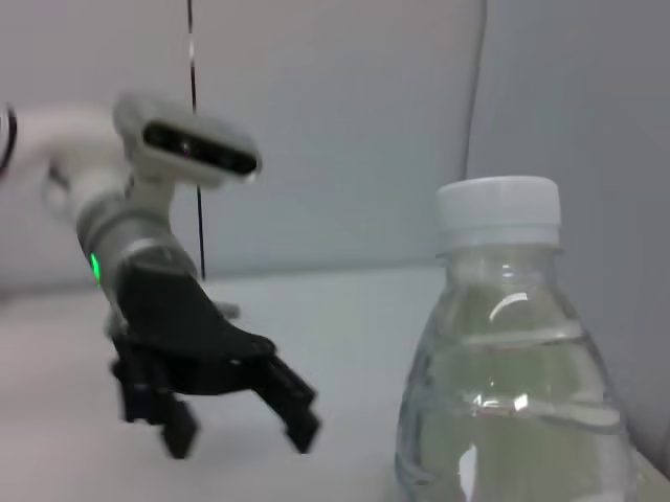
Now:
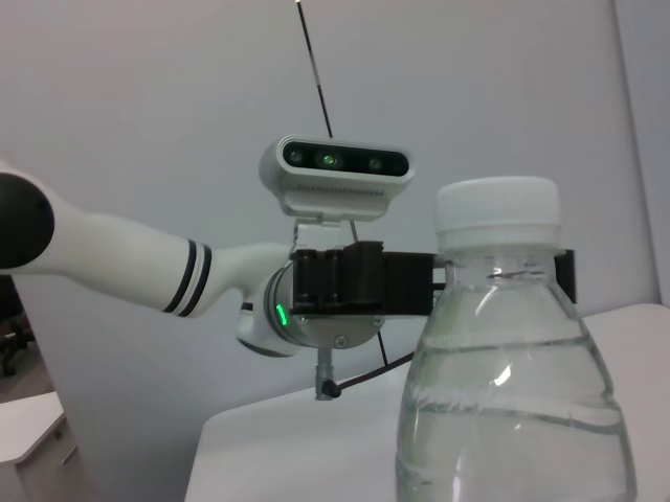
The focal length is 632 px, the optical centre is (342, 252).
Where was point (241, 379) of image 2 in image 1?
[47, 254]
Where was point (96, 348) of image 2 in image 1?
out of view
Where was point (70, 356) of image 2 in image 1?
out of view
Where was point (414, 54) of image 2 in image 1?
out of view
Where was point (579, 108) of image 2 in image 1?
[431, 70]
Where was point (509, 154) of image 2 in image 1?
[360, 97]
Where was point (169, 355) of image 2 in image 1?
out of view
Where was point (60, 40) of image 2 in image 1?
out of view
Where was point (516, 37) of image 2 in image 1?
out of view
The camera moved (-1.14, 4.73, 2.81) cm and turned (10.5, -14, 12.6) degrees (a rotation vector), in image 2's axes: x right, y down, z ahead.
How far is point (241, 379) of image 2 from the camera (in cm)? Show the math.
Match in image 1: (47, 254)
Lens distortion: small
Corrected for the turn = (47, 254) rotated by (-10.5, 14, -12.6) degrees = (233, 411)
Parallax in y = 411 - 379 = 32 px
Pixels from centre = 411 - 252 = 159 px
Depth = (focal length × move down - pixels from centre × move ahead) / parallax = (632 × 4.73 - 159 × 2.81) / 32 = (2989.36 - 446.79) / 32 = 2542.57 / 32 = 79.5 cm
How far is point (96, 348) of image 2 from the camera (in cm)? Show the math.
Match in image 1: out of view, so can't triangulate
Depth ≈ 75.8 cm
